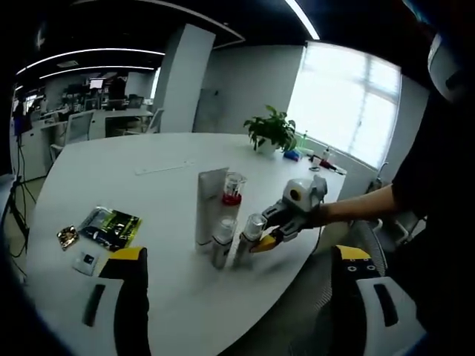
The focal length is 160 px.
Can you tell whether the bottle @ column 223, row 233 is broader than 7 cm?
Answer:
no
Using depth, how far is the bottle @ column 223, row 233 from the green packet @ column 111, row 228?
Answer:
27.3 cm
